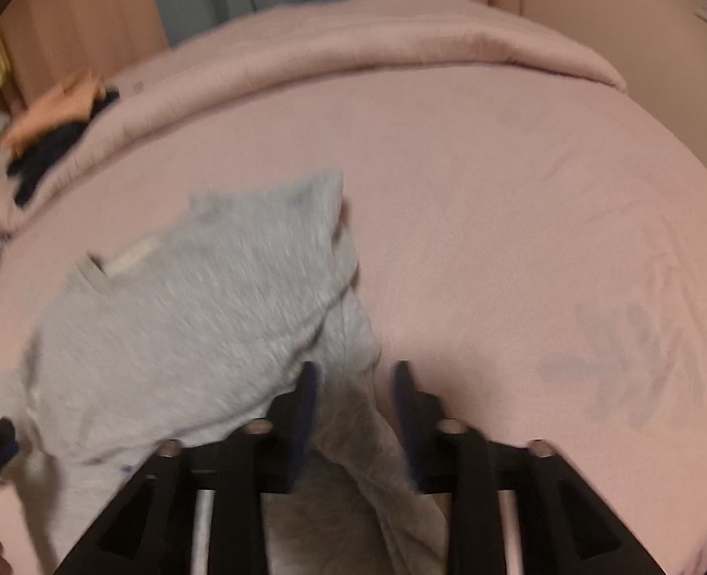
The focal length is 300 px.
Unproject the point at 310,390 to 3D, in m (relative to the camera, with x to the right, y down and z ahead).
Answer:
(-0.015, 0.036, 0.100)

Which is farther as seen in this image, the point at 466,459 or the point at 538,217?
the point at 538,217

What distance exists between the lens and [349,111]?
30.8 centimetres

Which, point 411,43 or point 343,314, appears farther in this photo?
point 411,43

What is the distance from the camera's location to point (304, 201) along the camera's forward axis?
0.197 m

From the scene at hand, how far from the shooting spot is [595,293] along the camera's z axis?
0.148 meters

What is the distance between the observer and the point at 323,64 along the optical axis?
0.362 meters

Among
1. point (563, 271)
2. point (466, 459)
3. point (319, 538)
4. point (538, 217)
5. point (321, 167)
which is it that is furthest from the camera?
point (321, 167)

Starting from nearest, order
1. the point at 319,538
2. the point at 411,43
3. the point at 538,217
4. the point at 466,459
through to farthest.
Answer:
the point at 466,459 → the point at 319,538 → the point at 538,217 → the point at 411,43

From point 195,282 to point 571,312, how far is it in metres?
0.243

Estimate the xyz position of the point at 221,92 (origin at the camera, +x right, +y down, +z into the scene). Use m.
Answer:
(-0.205, -0.301, 0.366)

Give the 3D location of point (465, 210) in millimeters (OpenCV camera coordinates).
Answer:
(78, -55, 199)

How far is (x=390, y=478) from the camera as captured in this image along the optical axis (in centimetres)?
11.1

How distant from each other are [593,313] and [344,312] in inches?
6.00

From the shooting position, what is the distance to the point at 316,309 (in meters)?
0.162

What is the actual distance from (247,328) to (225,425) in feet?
0.184

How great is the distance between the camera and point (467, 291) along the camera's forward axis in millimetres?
164

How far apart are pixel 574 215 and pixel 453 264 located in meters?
0.117

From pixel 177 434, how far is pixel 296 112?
355 mm

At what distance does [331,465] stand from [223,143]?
0.353m

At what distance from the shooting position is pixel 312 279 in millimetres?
170

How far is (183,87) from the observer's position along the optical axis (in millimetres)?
354
